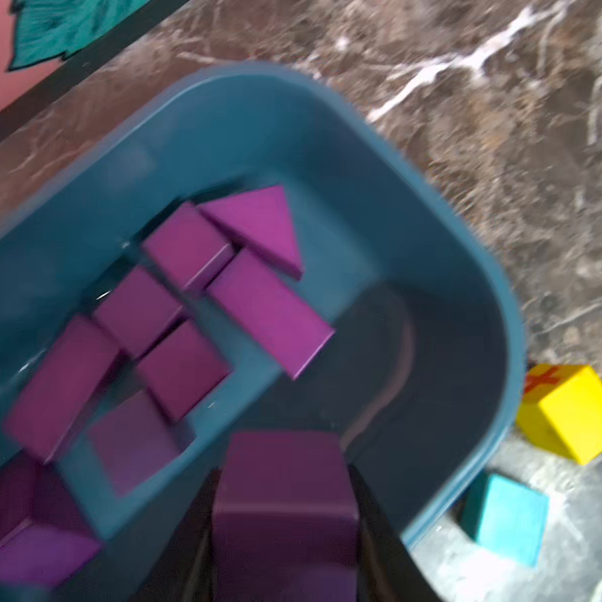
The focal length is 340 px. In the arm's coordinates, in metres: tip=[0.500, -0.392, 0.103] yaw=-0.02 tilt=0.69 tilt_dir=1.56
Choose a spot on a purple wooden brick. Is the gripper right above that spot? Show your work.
Purple wooden brick: at (35, 542)
Going straight down, the gripper lands at: (283, 483)
Offset right in the image ~ -0.102 m
Offset up in the image ~ -0.035 m
Image right, in the arm's axes = (cos(yaw), sin(yaw)) = (cos(-0.02), sin(-0.02)) = (1.000, -0.020)
Image up, in the arm's axes = (-sin(yaw), cos(yaw)) = (0.020, 1.000)
Move = offset right * image right + offset up * image up = -0.102 * (1.000, -0.020) + (-0.035) * (0.020, 1.000) = (-0.103, -0.033) m
Target = tip + move = (0.500, -0.392) + (-0.103, -0.033) = (0.397, -0.425) m
Distance to move = sqrt((-0.103)**2 + (-0.033)**2) = 0.108 m
Lined up (within 0.02 m)? 0.108 >= 0.02, so no
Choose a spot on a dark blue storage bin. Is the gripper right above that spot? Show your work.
Dark blue storage bin: at (413, 381)
Going straight down, the gripper lands at: (283, 483)
Offset right in the image ~ 0.062 m
Offset up in the image ~ 0.024 m
Image right, in the arm's axes = (cos(yaw), sin(yaw)) = (cos(-0.02), sin(-0.02)) = (1.000, -0.020)
Image up, in the arm's axes = (-sin(yaw), cos(yaw)) = (0.020, 1.000)
Move = offset right * image right + offset up * image up = 0.062 * (1.000, -0.020) + 0.024 * (0.020, 1.000) = (0.062, 0.023) m
Target = tip + move = (0.500, -0.392) + (0.062, 0.023) = (0.562, -0.369) m
Distance to move = sqrt(0.062**2 + 0.023**2) = 0.066 m
Lined up (within 0.02 m)? 0.066 >= 0.02, so no
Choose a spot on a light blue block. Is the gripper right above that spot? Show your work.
Light blue block: at (506, 510)
Going straight down, the gripper lands at: (283, 483)
Offset right in the image ~ 0.101 m
Offset up in the image ~ -0.029 m
Image right, in the arm's axes = (cos(yaw), sin(yaw)) = (cos(-0.02), sin(-0.02)) = (1.000, -0.020)
Image up, in the arm's axes = (-sin(yaw), cos(yaw)) = (0.020, 1.000)
Move = offset right * image right + offset up * image up = 0.101 * (1.000, -0.020) + (-0.029) * (0.020, 1.000) = (0.100, -0.031) m
Target = tip + move = (0.500, -0.392) + (0.100, -0.031) = (0.600, -0.423) m
Distance to move = sqrt(0.100**2 + (-0.031)**2) = 0.105 m
Lined up (within 0.02 m)? 0.105 >= 0.02, so no
